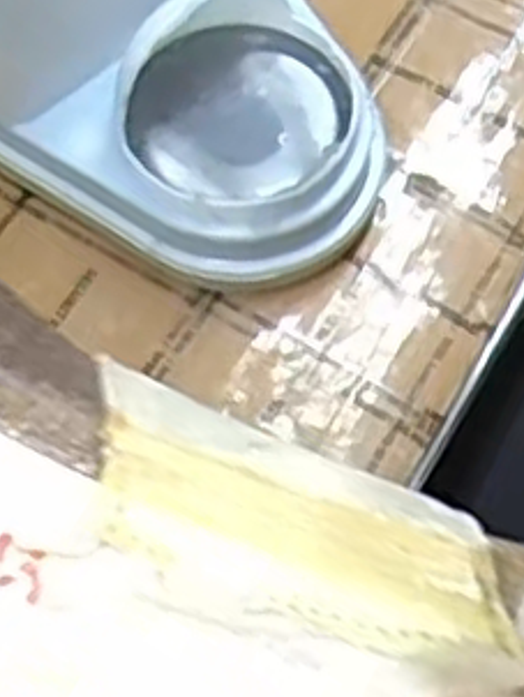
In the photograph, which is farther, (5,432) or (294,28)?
(294,28)

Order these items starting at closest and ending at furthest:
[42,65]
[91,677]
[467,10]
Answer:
[91,677]
[42,65]
[467,10]

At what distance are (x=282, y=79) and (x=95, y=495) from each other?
237 mm

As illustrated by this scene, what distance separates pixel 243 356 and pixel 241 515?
0.20 metres

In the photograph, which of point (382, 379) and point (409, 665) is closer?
point (409, 665)

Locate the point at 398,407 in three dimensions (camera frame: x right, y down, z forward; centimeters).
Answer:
(3.6, 1.5, 34.8)

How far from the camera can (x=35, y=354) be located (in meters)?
0.16

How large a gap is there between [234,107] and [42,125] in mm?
54

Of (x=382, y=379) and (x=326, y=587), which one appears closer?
(x=326, y=587)

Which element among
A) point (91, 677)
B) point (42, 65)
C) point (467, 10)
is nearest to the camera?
point (91, 677)

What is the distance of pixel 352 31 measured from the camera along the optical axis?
15.67 inches

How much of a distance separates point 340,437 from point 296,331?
31mm

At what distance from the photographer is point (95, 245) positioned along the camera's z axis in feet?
1.20

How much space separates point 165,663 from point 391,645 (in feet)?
0.08

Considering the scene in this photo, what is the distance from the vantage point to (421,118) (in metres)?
0.38

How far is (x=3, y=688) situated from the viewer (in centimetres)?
13.2

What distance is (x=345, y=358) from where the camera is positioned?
35.2cm

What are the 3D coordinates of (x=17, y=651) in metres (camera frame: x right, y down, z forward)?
(-0.025, 0.030, 0.134)

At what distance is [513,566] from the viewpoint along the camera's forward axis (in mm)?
147

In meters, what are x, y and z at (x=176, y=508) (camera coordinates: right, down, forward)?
(-0.009, 0.018, 0.146)

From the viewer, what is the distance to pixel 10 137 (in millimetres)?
358

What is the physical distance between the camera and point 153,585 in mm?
140
